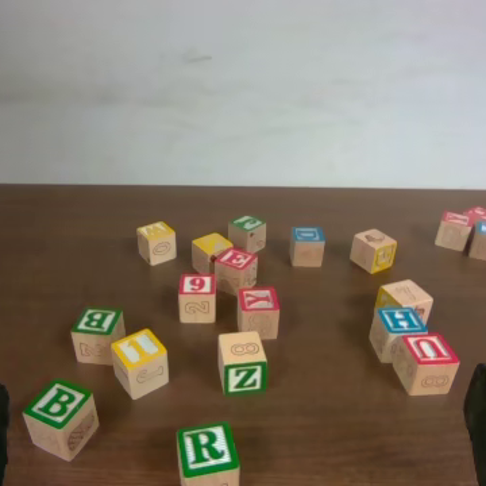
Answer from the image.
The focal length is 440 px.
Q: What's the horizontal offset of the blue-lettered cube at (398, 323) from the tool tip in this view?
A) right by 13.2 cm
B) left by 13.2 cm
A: A) right by 13.2 cm
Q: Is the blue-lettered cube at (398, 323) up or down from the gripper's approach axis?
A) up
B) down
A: B) down
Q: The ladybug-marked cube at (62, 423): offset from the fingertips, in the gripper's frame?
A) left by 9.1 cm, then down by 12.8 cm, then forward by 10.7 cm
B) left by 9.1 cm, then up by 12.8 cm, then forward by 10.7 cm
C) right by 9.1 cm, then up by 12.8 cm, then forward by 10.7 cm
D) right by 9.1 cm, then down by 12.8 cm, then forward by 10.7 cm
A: A) left by 9.1 cm, then down by 12.8 cm, then forward by 10.7 cm
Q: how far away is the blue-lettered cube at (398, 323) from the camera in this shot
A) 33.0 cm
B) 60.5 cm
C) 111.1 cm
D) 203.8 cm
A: A) 33.0 cm
